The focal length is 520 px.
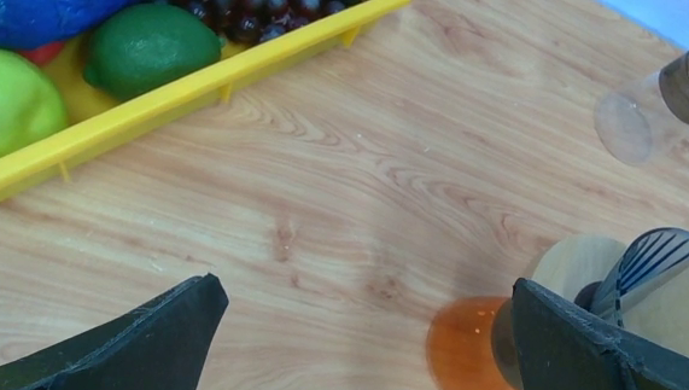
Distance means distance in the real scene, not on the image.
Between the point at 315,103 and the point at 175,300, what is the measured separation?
13.30 inches

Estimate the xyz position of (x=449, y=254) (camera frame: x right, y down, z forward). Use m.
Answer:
(0.089, 0.050, 0.436)

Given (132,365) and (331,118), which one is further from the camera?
(331,118)

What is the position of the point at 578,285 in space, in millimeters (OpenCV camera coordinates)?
(135, 52, 292)

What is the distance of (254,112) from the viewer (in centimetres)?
42.0

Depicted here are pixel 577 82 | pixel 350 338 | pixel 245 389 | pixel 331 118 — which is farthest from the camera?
pixel 577 82

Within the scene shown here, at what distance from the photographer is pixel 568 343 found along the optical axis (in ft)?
0.34

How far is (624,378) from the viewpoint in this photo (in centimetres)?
8.2

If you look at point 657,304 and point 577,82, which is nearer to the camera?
point 657,304

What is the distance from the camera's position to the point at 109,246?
34.8cm

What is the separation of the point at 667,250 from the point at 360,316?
21.2cm

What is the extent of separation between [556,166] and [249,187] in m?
0.31

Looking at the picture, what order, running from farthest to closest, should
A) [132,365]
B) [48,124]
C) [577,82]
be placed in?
[577,82], [48,124], [132,365]

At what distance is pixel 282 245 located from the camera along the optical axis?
39.0 centimetres

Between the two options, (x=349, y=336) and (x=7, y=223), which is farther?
(x=349, y=336)

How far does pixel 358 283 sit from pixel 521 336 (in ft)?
0.88

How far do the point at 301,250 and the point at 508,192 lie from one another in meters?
0.21

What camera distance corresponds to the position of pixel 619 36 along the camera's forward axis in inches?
24.63

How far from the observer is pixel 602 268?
30.2 cm

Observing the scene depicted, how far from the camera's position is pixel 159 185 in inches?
14.75

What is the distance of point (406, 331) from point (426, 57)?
0.26m

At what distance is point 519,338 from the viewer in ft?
0.45

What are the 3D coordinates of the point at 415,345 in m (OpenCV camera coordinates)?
(0.055, 0.117, 0.396)
